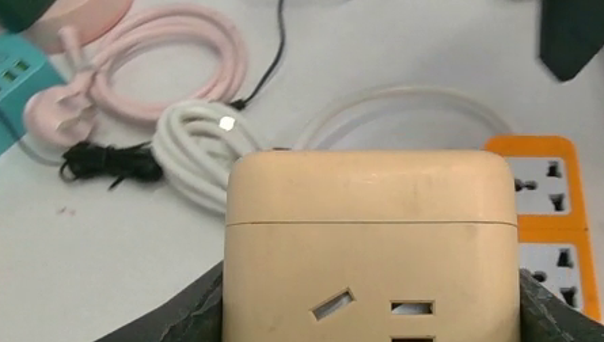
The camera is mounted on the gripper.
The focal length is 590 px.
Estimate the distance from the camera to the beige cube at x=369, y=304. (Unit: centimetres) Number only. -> 11.6
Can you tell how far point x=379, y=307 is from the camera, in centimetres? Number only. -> 11.6
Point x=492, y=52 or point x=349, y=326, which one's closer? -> point x=349, y=326
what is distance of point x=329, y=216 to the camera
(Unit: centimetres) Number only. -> 12.2
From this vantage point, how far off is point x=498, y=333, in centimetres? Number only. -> 11.4
